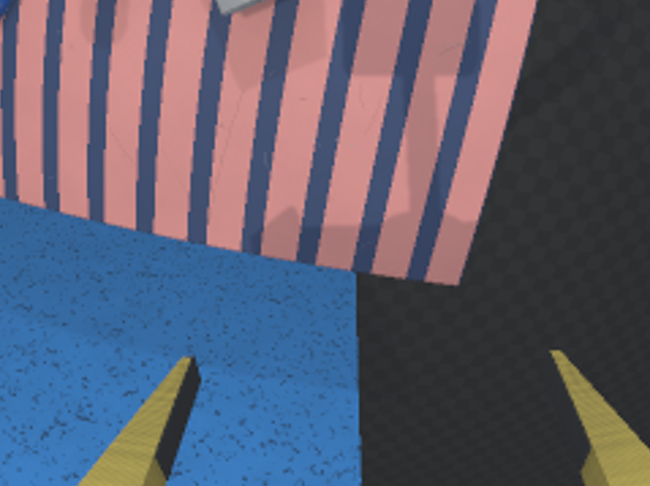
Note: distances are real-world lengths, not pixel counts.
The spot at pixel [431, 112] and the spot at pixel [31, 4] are 23 cm apart.
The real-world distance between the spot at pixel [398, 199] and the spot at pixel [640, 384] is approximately 156 cm.
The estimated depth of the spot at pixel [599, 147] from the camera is 105 cm.
